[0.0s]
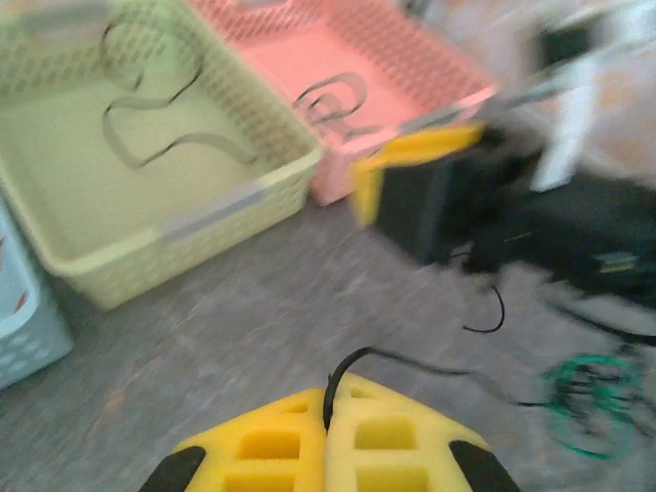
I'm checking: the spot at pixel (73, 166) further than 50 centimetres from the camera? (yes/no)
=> no
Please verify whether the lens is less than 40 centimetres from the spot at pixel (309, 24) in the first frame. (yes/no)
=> no
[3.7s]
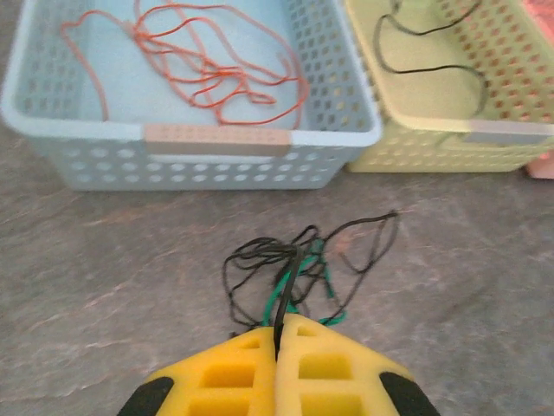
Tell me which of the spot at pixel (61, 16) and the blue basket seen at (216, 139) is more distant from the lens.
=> the spot at pixel (61, 16)
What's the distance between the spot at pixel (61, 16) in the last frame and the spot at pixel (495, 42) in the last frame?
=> 41.7 centimetres
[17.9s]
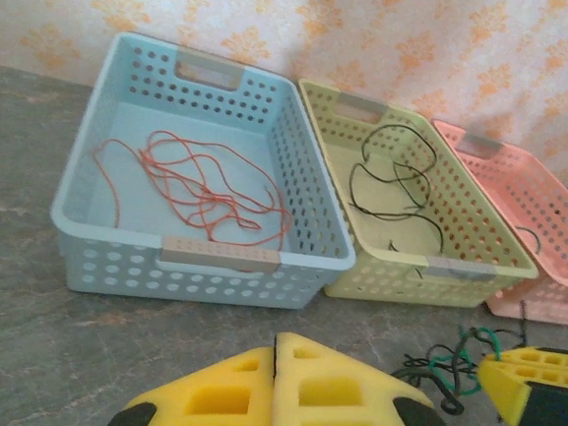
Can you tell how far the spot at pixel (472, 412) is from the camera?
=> 34.1 centimetres
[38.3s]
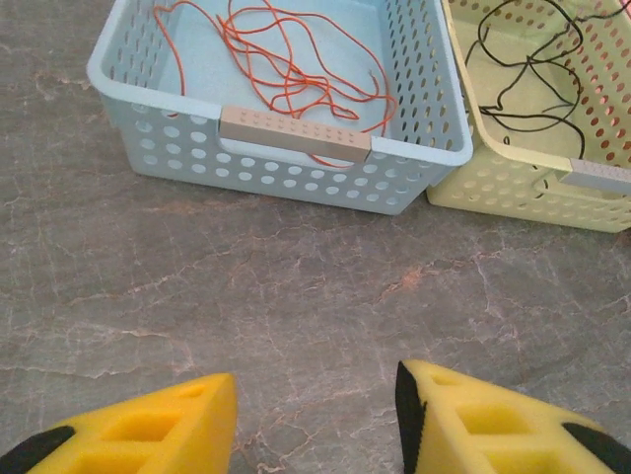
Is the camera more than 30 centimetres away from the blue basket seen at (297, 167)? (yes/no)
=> no
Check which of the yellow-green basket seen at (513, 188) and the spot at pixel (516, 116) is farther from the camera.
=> the spot at pixel (516, 116)
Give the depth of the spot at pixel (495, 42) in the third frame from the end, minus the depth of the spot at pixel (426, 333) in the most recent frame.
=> 11.3 centimetres
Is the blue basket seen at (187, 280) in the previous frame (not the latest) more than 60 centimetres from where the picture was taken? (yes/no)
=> no
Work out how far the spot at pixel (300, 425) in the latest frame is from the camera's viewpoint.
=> 21.3 centimetres
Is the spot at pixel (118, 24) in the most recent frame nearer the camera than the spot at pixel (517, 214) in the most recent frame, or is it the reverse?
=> the spot at pixel (118, 24) in the most recent frame
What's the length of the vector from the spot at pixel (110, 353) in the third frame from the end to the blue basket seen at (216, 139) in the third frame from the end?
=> 14.0 centimetres
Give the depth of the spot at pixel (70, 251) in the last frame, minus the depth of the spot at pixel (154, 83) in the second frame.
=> -6.7 centimetres
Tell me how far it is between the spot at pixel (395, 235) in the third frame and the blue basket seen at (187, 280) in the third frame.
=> 28.4 centimetres
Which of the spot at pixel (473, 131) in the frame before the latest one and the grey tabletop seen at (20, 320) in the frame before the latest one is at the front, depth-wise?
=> the grey tabletop seen at (20, 320) in the frame before the latest one
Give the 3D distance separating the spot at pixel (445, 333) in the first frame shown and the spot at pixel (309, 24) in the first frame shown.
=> 45.3 centimetres
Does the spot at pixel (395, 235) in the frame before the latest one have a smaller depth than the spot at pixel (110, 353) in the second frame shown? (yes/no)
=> no
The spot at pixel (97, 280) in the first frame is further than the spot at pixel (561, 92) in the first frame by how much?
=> 10.7 centimetres
